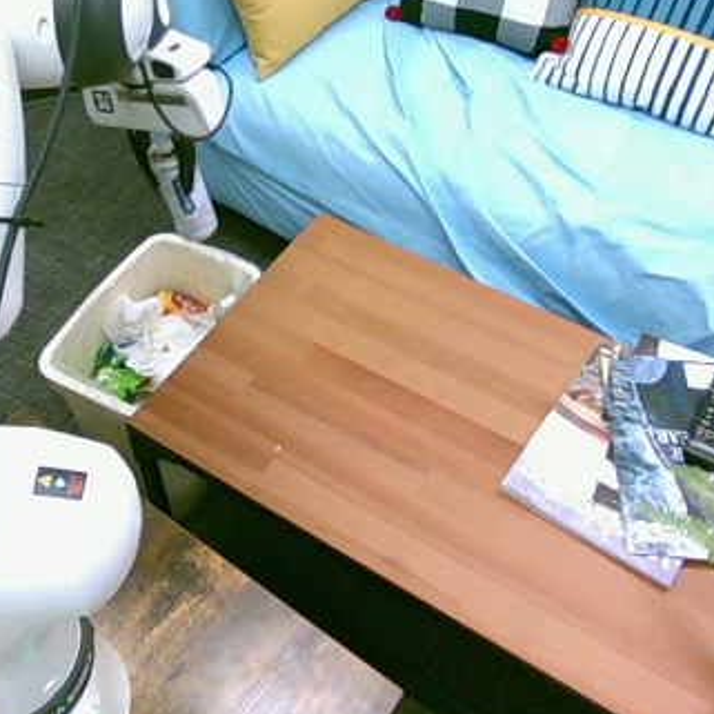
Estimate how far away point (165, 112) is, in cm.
108.5
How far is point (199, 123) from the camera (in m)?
1.068
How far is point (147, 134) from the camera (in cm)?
114.9
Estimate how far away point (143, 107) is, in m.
1.099
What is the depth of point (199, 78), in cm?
104.0
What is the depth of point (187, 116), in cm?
107.1
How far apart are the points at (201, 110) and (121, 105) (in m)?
0.129
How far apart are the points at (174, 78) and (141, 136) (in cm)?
13.9
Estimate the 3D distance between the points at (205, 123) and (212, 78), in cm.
5.3
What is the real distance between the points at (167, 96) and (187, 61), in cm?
6.6
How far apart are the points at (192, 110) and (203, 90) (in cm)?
3.2
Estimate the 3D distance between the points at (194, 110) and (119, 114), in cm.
12.5
